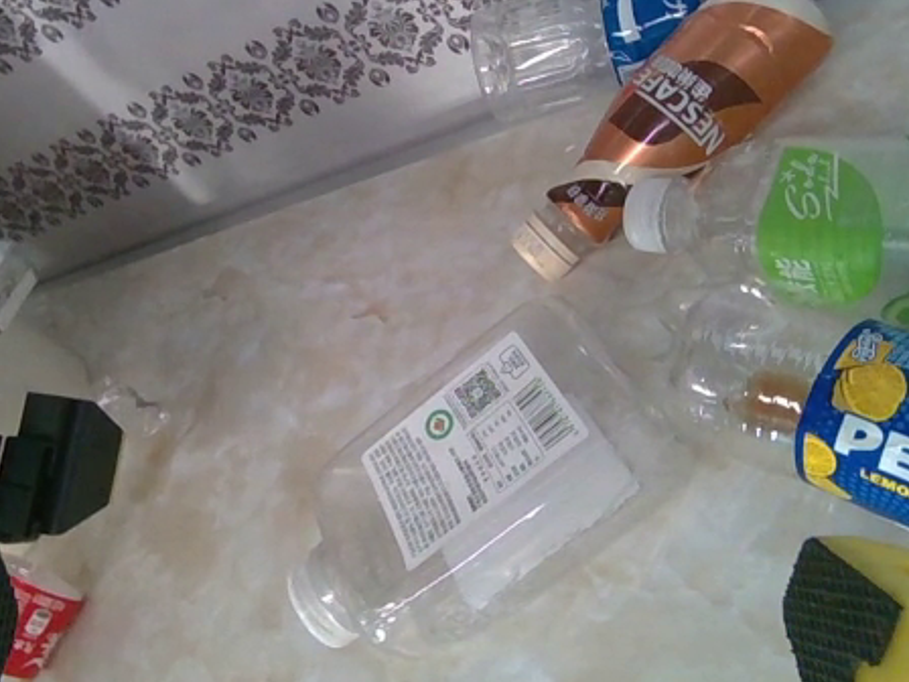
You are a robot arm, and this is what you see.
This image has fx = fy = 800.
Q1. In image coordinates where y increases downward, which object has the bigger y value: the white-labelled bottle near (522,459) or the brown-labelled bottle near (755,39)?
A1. the white-labelled bottle

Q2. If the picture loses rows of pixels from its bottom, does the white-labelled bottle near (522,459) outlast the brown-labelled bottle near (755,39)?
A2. no

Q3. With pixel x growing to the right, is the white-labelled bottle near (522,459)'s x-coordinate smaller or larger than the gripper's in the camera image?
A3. larger

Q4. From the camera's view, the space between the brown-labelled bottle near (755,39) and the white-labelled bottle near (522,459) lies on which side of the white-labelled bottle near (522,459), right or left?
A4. right

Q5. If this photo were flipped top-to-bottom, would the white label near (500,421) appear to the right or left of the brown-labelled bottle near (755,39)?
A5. left

